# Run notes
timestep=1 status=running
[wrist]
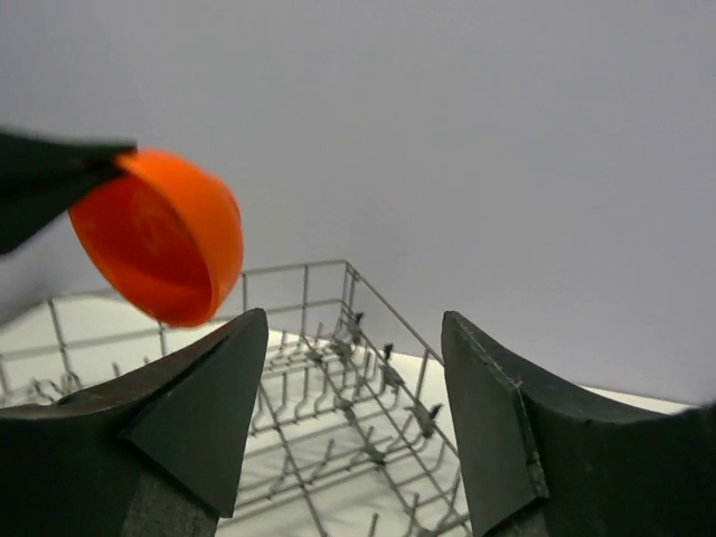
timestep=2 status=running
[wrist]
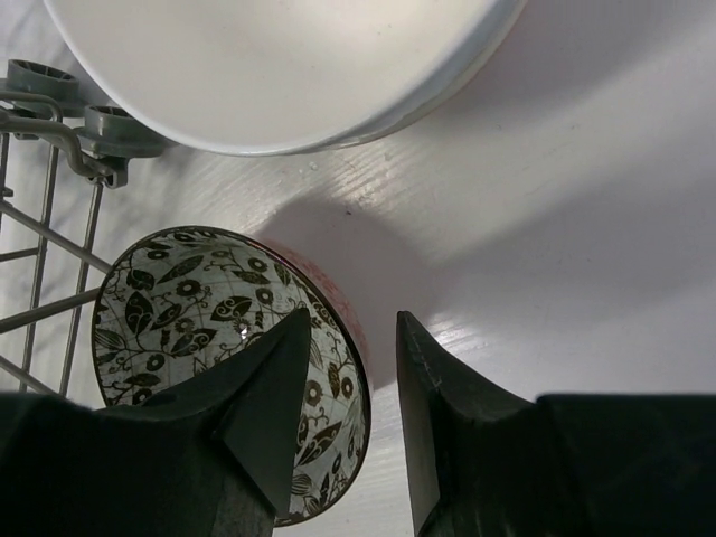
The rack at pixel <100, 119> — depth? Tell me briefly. Around 17.7 centimeters.
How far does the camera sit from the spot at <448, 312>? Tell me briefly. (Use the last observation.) Somewhere near 18.3 centimeters.
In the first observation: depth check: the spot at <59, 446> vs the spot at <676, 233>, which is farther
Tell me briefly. The spot at <676, 233> sits farther back.
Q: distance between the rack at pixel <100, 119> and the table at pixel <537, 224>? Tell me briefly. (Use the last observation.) They're about 17.8 centimeters apart.
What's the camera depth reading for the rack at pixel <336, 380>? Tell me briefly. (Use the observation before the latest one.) Roughly 62.0 centimeters from the viewpoint.
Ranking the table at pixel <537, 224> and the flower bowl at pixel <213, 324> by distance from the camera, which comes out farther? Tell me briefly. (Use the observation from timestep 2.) The flower bowl.
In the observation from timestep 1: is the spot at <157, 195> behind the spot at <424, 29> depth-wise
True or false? False
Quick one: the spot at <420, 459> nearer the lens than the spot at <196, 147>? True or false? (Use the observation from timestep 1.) True
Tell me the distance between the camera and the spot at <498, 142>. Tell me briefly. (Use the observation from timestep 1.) Estimated at 57.3 centimeters.
